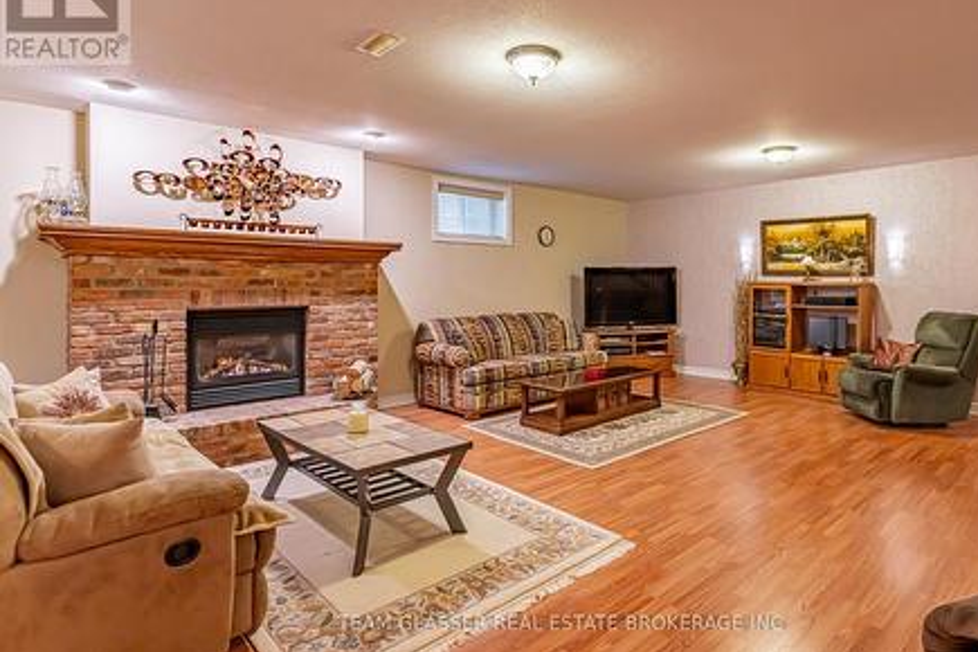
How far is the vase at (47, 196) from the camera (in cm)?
385.4
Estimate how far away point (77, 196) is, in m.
3.91
